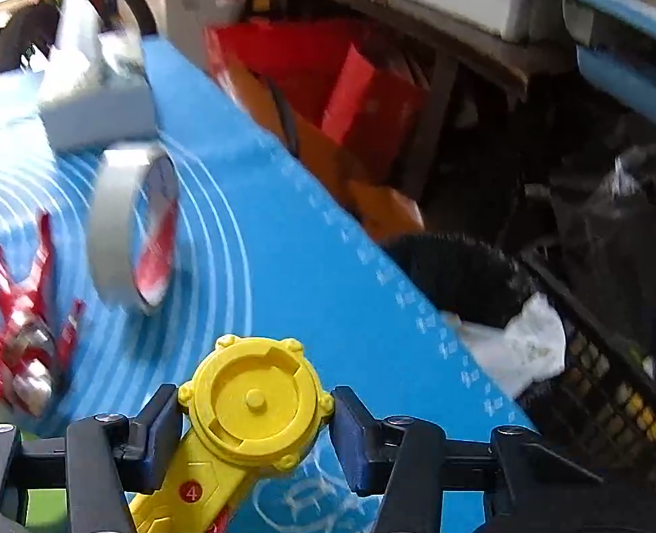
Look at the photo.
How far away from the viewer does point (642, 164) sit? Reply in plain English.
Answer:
In this image, the depth of point (642, 164) is roughly 18.9 inches.
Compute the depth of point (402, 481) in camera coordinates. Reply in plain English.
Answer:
The estimated depth of point (402, 481) from the camera is 3.0 inches.
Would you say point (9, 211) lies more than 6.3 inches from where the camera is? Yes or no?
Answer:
Yes
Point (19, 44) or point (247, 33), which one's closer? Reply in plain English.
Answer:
Checking point (247, 33) against point (19, 44), the one with less depth is point (19, 44).
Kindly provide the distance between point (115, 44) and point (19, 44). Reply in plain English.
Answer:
In the real scene, point (115, 44) and point (19, 44) are separated by 12.0 inches, point to point.
